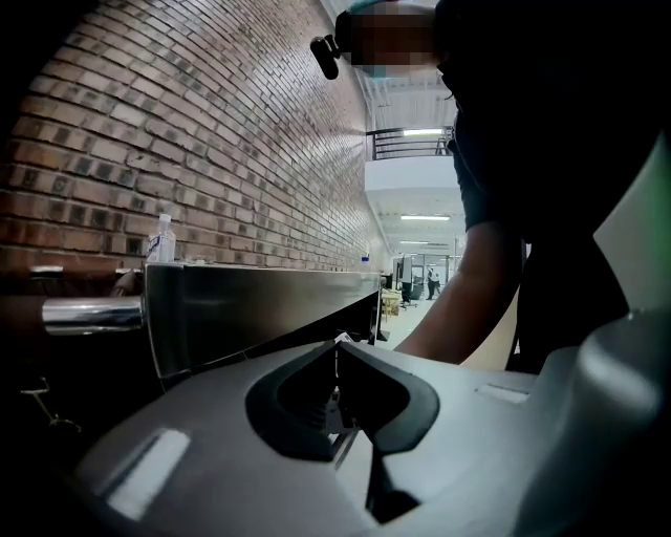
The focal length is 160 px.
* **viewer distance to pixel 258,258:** 0.69 meters.
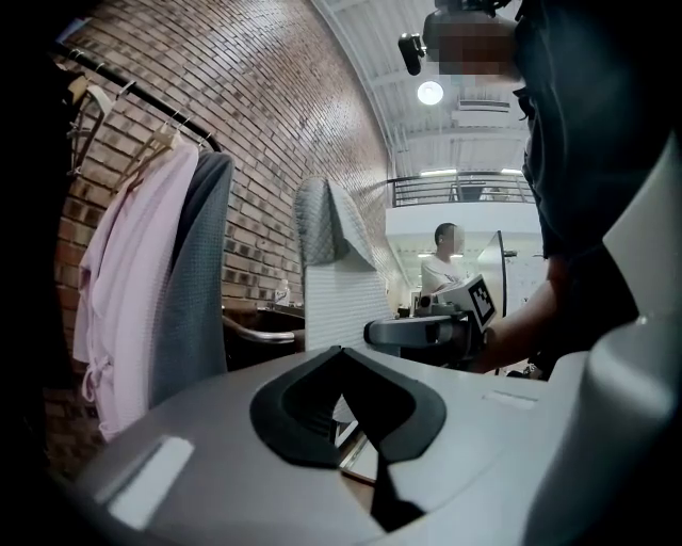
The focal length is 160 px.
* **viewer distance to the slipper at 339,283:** 0.16 meters.
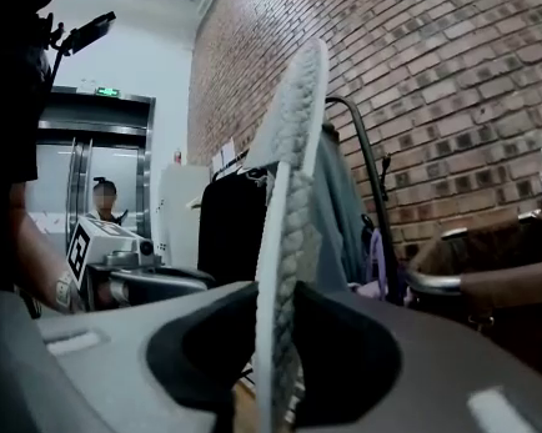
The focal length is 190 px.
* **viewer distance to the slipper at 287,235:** 0.10 meters.
